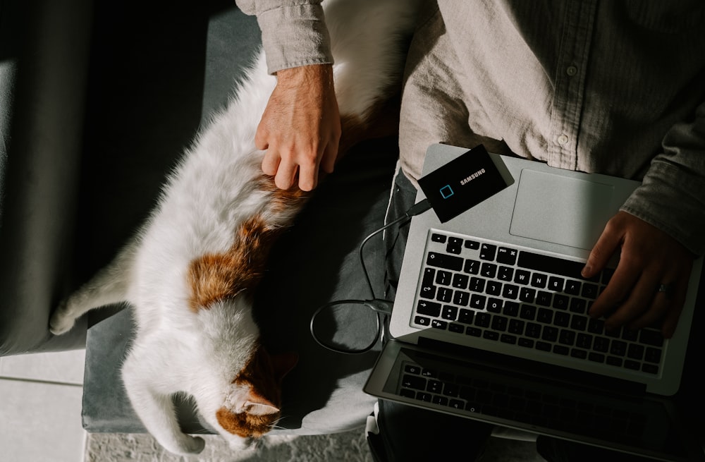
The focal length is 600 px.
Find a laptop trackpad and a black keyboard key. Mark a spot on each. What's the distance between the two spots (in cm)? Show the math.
Laptop trackpad: at (561, 209), depth ~ 64.4 cm
Black keyboard key: at (550, 264), depth ~ 63.1 cm
Gap across the image ~ 6.1 cm
Depth gap = 64.4 - 63.1 = 1.3 cm
Total distance = sqrt(gap across the image**2 + depth gap**2) = sqrt(6.1**2 + 1.3**2) = 6.2 cm
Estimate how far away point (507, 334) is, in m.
0.631
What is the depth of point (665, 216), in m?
0.611
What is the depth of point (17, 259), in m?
0.656
